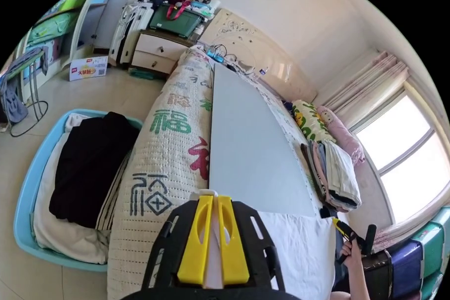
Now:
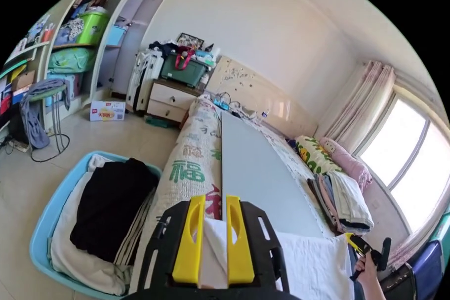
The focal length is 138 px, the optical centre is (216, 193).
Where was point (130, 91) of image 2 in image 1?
[113, 44]
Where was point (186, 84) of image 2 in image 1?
[178, 34]
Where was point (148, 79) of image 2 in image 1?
[134, 31]
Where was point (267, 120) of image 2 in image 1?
[264, 78]
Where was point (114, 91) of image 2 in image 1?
[97, 47]
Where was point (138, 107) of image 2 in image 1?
[122, 60]
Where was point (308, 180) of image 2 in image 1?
[301, 145]
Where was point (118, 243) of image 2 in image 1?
[99, 207]
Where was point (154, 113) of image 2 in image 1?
[139, 65]
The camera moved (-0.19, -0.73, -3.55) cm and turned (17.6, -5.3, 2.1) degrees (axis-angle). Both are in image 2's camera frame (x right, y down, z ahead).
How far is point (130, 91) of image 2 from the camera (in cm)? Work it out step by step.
In image 1: (113, 44)
Lens distortion: too large to triangulate
Depth by eye ≈ 111.5 cm
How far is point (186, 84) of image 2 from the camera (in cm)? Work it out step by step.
In image 1: (178, 34)
Lens distortion: too large to triangulate
Depth by eye ≈ 130.9 cm
